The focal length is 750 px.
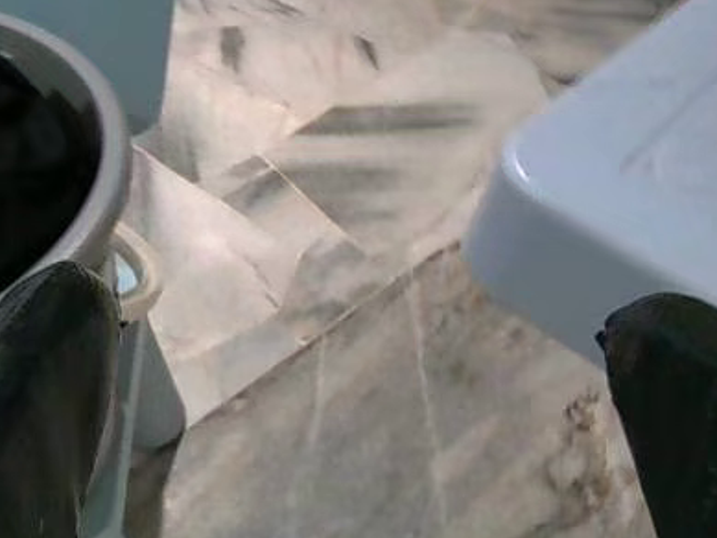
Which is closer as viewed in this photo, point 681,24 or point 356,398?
point 681,24

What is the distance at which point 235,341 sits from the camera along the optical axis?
40.74 inches

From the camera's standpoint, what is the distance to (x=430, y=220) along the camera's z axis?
124.9 centimetres

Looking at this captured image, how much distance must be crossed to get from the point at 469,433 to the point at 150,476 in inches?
16.32

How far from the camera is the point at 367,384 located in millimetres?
1021

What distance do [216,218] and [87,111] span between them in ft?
2.41

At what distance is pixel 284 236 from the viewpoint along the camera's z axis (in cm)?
118.0

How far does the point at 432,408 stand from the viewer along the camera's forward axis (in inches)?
39.81

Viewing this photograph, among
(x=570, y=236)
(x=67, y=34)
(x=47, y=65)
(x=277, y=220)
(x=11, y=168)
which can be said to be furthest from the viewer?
(x=277, y=220)

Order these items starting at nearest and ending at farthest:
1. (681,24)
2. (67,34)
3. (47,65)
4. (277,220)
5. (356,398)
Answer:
(681,24) < (47,65) < (67,34) < (356,398) < (277,220)

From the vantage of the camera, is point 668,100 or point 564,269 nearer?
point 564,269

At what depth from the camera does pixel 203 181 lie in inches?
48.59

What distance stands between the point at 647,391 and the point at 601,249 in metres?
0.12

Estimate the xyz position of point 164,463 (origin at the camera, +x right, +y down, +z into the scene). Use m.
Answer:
(-0.240, 0.242, 0.899)

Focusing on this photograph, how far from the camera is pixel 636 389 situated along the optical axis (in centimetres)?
9.5

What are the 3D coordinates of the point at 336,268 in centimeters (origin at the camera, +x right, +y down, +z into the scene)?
(-3.6, 0.1, 115.1)

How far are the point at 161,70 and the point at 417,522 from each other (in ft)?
1.99

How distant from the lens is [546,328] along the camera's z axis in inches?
8.81

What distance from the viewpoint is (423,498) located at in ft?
3.03

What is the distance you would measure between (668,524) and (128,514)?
2.833 ft

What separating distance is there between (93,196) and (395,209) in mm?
893

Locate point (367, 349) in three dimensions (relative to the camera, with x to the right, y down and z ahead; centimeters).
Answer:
(1.1, 11.6, 106.0)

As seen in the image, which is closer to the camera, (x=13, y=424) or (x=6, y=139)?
(x=13, y=424)
